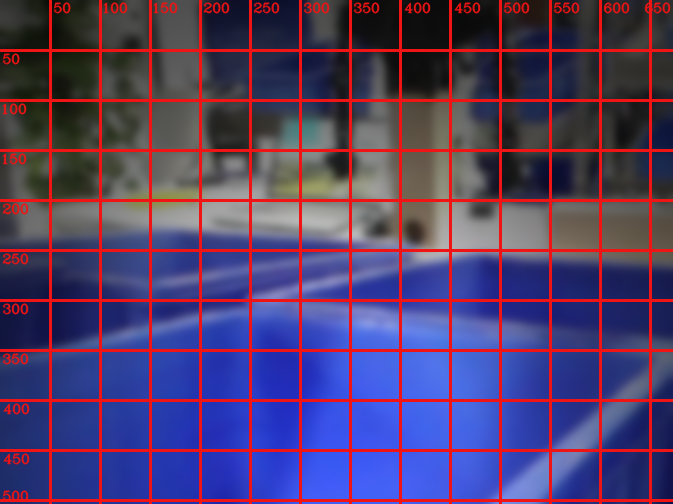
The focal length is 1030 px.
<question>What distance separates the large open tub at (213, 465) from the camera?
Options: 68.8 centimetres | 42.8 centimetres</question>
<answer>68.8 centimetres</answer>
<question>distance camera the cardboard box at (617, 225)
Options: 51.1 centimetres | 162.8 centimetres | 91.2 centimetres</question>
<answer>162.8 centimetres</answer>
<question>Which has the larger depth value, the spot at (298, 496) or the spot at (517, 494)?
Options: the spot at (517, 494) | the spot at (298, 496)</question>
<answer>the spot at (298, 496)</answer>
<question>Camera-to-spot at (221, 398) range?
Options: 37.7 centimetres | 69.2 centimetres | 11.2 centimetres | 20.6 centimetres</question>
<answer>69.2 centimetres</answer>
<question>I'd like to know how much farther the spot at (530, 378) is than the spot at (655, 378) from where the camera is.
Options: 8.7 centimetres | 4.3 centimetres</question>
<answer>8.7 centimetres</answer>
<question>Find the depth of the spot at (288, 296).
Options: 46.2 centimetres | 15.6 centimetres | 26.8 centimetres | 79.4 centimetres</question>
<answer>79.4 centimetres</answer>
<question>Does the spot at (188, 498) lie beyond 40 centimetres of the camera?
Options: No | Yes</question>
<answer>Yes</answer>
